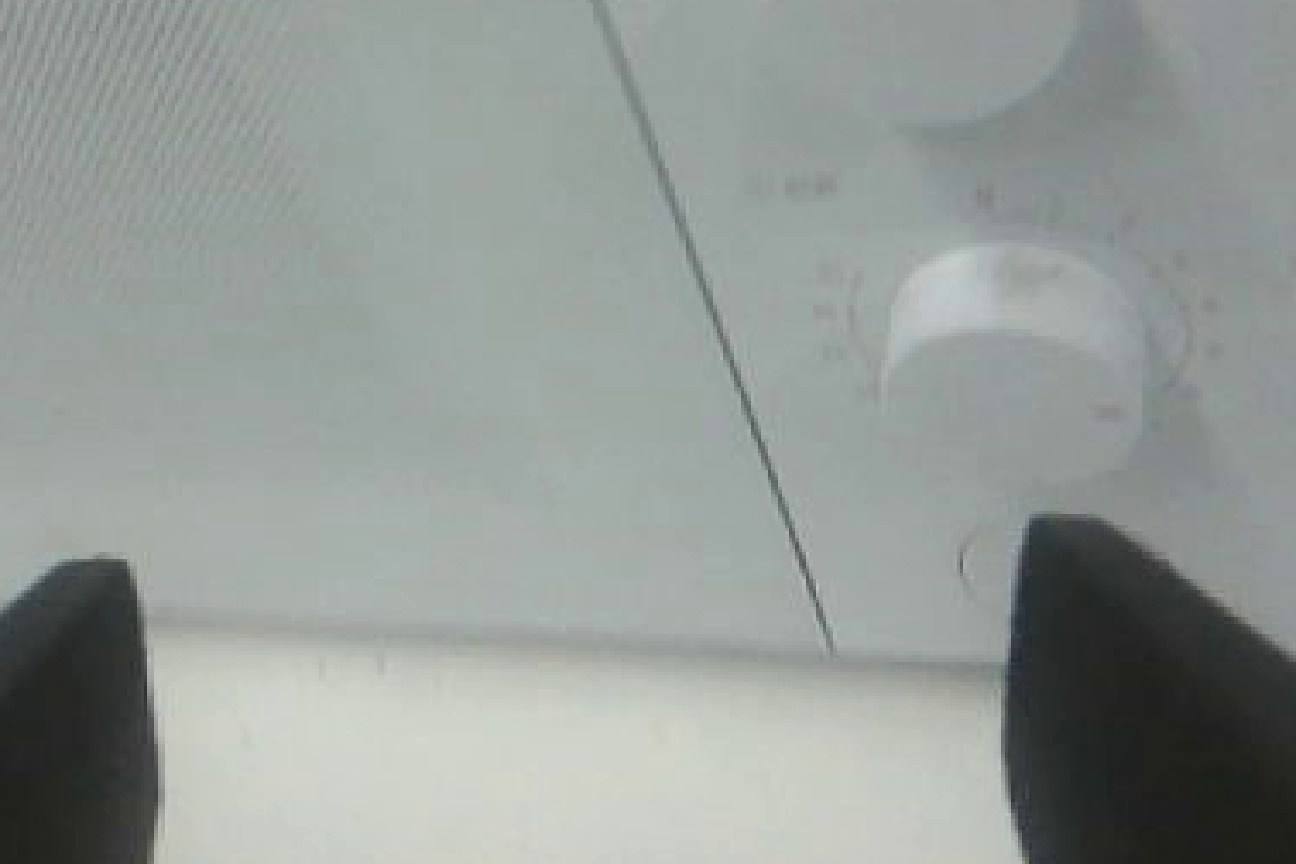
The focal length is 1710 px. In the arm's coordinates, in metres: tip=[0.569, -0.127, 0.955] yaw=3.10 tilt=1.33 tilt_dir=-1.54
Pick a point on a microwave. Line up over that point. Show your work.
Microwave: at (464, 46)
Where the gripper would land: below the picture
Gap right in the picture ~ -0.014 m
Gap up in the picture ~ 0.124 m
Picture right, in the arm's axes = (cos(yaw), sin(yaw)) = (cos(3.10), sin(3.10)) = (-0.999, 0.042)
Picture up, in the arm's axes = (-sin(yaw), cos(yaw)) = (-0.042, -0.999)
Move = gap right * picture right + gap up * picture up = -0.014 * (-0.999, 0.042) + 0.124 * (-0.042, -0.999) = (0.009, -0.124) m
New position = tip + move = (0.569, -0.127) + (0.009, -0.124) = (0.578, -0.251) m
Distance to move = sqrt(0.009**2 + (-0.124)**2) = 0.124 m
Lined up before the move (within 0.02 m)? 0.124 >= 0.02, so no
